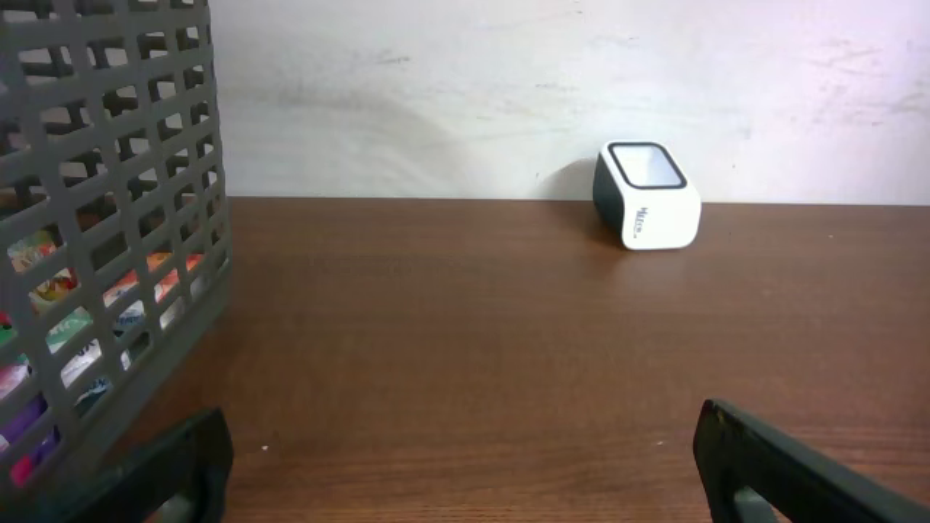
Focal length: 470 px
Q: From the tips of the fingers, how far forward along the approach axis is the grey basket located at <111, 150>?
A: 6.1 in
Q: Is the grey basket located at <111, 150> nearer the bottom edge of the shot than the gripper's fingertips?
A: no
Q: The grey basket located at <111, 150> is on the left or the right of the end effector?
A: left
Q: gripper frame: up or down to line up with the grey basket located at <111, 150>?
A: up
